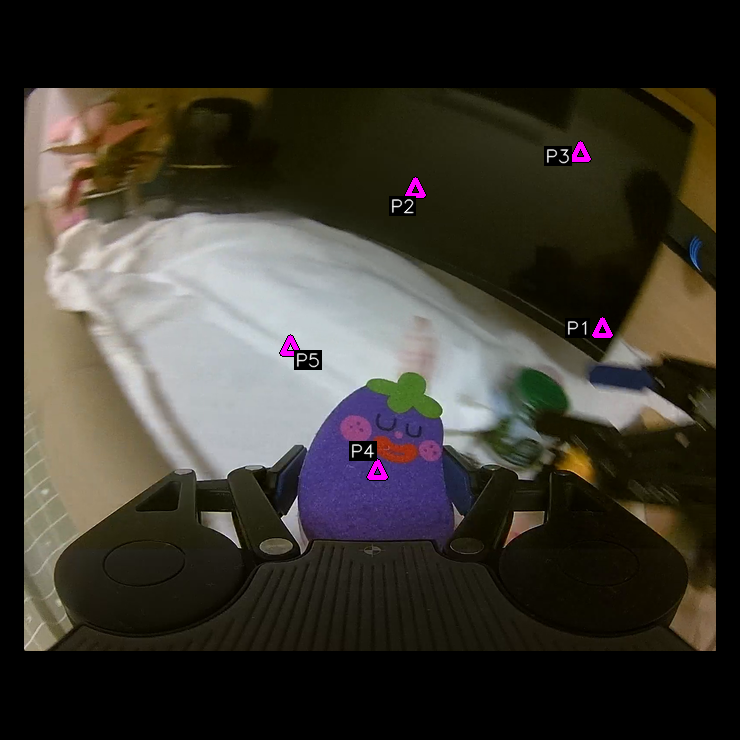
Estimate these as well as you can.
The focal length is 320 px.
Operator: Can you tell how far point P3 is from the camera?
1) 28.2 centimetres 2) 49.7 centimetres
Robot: 1
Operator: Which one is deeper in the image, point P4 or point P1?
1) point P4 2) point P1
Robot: 2
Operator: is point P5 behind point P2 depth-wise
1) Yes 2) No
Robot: 2
